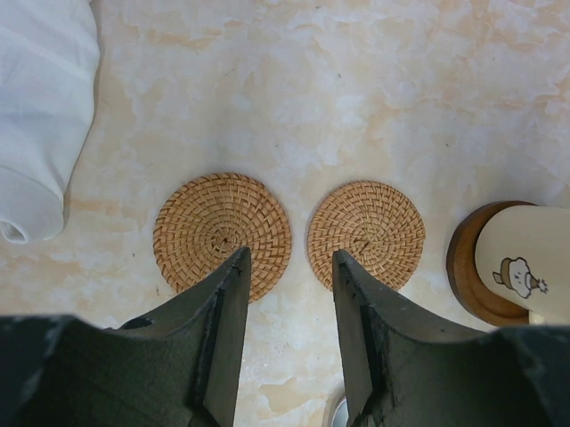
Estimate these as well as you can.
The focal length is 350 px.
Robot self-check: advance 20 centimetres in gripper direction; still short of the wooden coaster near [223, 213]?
no
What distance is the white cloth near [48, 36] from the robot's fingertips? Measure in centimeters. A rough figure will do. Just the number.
25
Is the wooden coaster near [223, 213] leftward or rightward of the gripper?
left
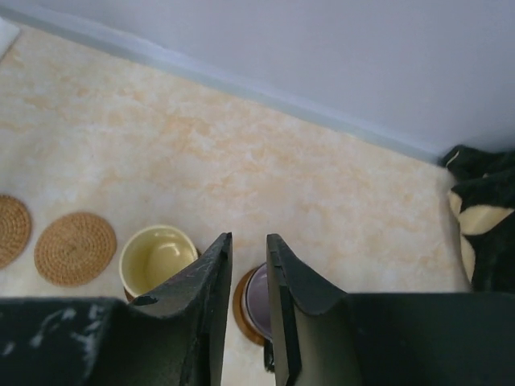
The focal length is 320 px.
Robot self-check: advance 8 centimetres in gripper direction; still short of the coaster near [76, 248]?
yes
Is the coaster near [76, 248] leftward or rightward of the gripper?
left
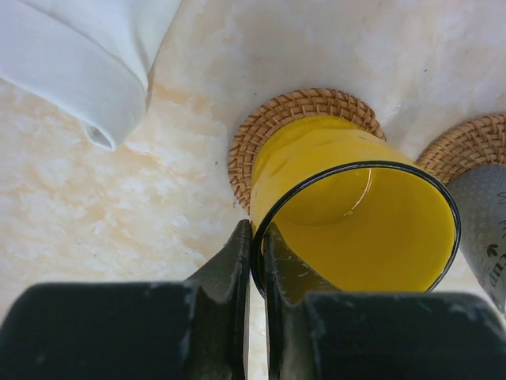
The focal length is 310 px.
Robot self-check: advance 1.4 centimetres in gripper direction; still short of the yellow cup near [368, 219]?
yes
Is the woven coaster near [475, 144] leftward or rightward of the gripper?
right
